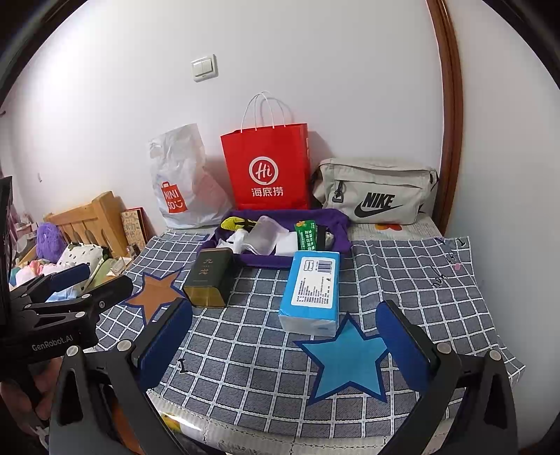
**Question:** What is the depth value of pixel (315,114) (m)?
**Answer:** 0.582 meters

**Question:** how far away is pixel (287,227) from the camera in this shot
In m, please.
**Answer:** 0.614 meters

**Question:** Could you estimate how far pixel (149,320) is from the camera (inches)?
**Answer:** 14.7 inches

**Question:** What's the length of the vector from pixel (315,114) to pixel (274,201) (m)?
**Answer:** 0.303 meters

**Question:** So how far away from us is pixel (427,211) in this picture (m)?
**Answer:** 0.689 meters

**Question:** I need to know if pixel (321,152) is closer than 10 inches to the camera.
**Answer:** No

